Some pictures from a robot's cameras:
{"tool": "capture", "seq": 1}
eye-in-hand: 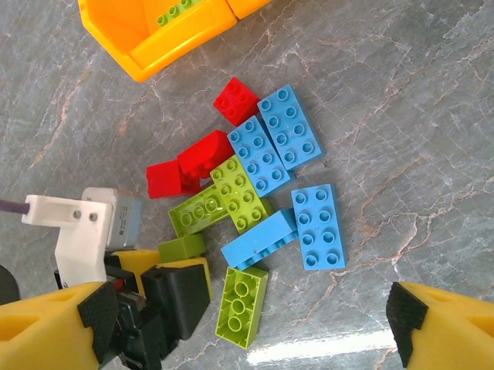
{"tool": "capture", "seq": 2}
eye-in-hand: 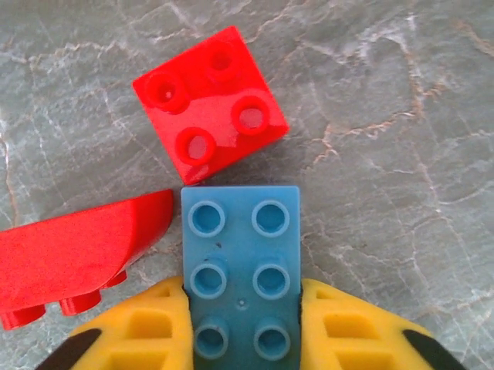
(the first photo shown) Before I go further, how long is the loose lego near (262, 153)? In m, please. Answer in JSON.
{"result_m": 0.062}

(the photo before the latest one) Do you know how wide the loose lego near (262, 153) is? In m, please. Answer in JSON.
{"result_m": 0.031}

